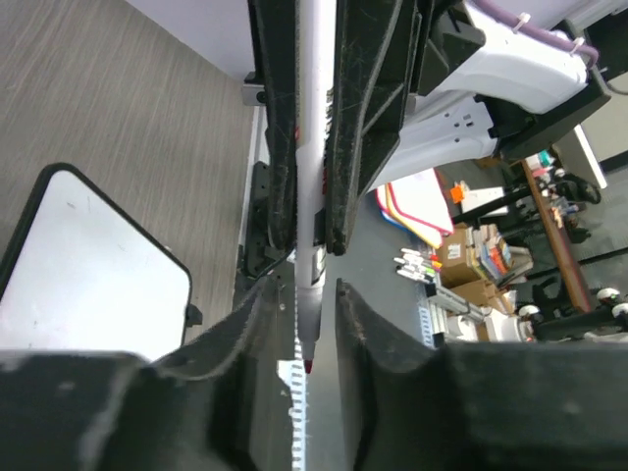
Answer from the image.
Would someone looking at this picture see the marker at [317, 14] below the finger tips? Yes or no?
No.
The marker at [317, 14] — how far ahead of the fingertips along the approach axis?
About 2.7 centimetres.
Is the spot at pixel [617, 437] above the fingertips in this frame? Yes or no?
No.
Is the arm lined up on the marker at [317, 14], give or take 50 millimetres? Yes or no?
No.
